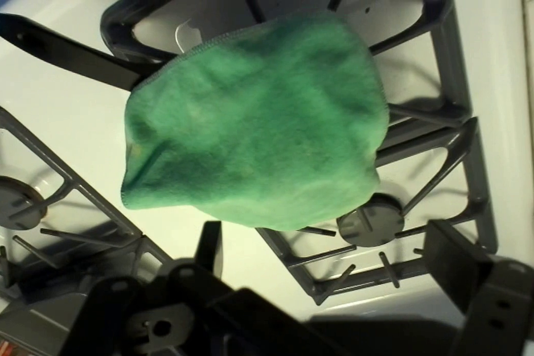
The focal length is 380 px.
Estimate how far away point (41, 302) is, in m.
0.501
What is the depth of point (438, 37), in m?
0.308
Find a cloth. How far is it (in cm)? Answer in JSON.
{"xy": [257, 129], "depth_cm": 23.7}
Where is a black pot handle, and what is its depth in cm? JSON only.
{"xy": [68, 56], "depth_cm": 25.4}
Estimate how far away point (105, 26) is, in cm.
30.8
